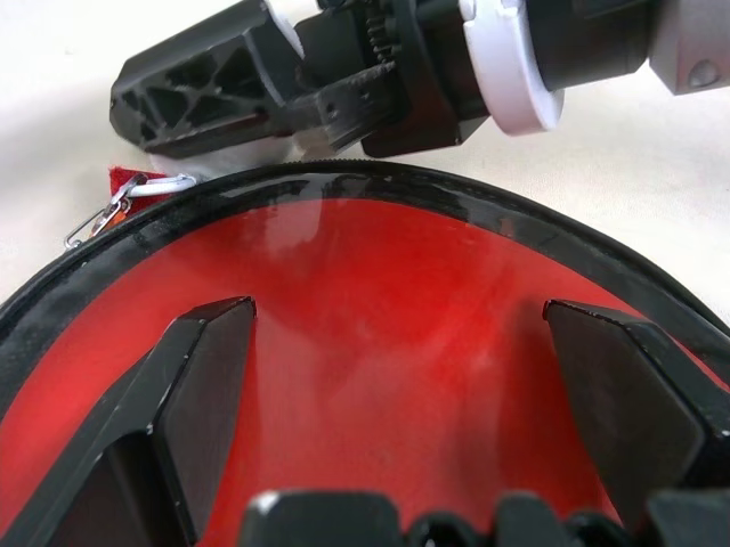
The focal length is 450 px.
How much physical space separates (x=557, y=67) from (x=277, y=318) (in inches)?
3.34

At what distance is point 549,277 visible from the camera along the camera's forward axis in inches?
4.68

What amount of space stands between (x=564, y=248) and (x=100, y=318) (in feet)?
0.398

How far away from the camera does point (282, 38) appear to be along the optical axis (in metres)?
0.106

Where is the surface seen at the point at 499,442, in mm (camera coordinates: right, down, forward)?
(28, 35, 93)

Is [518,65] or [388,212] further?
[388,212]

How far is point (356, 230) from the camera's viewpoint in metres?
0.127

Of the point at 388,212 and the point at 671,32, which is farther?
the point at 388,212

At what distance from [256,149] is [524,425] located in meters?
0.107

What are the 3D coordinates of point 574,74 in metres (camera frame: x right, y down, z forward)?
(0.045, -0.044, 0.097)

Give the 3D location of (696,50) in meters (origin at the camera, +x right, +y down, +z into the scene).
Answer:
(0.060, -0.041, 0.080)

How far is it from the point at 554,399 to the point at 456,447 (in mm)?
25

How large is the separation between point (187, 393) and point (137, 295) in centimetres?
5.8

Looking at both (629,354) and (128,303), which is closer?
(629,354)

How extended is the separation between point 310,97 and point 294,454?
0.257 feet

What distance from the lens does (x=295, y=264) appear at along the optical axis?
12.0 cm

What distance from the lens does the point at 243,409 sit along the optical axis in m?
0.097

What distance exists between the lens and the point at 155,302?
0.112 m

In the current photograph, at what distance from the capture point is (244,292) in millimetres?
115

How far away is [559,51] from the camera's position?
9.1cm

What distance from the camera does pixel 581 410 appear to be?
0.087 metres
